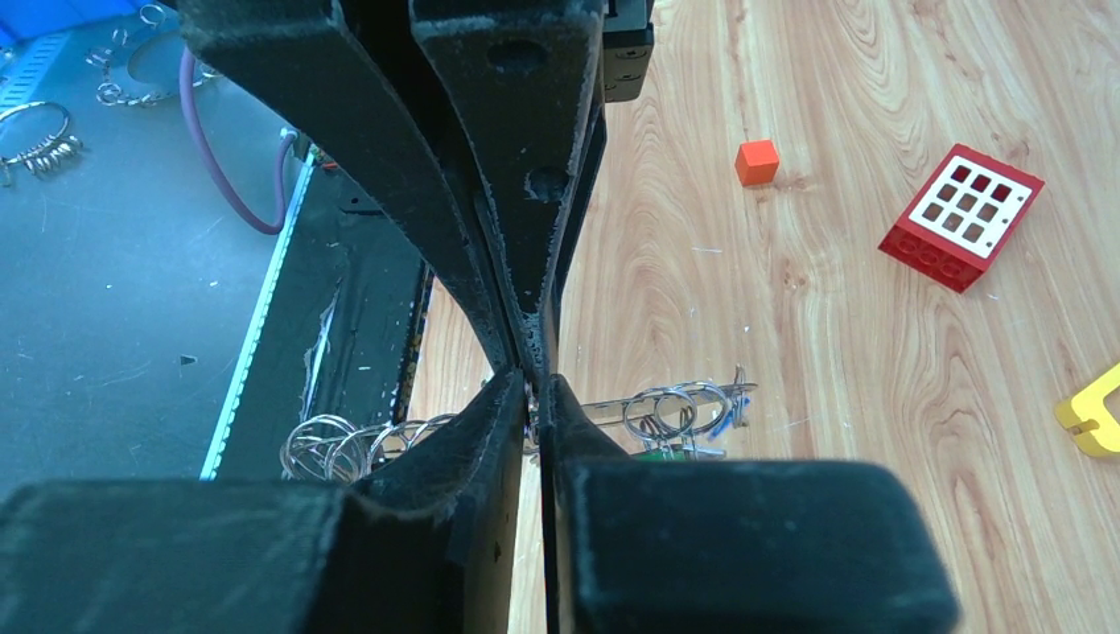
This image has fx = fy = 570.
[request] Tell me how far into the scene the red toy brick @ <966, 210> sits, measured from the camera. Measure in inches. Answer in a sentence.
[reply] The estimated depth of the red toy brick @ <966, 210> from the camera is 15.5 inches.
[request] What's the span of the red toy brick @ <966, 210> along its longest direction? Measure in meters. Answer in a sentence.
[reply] End to end, the red toy brick @ <966, 210> spans about 0.100 meters.
